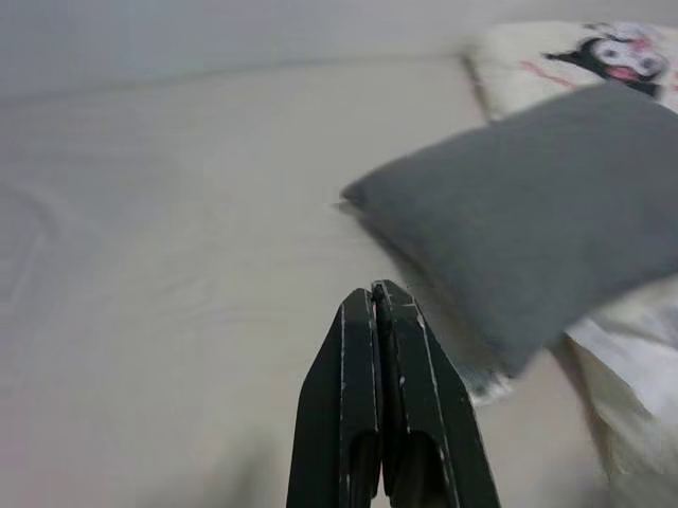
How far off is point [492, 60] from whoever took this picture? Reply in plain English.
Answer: About 31.6 inches from the camera.
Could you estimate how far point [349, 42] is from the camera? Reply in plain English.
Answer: It's roughly 34.4 inches from the lens.
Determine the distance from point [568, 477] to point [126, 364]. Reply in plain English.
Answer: Estimated: 16.7 inches.
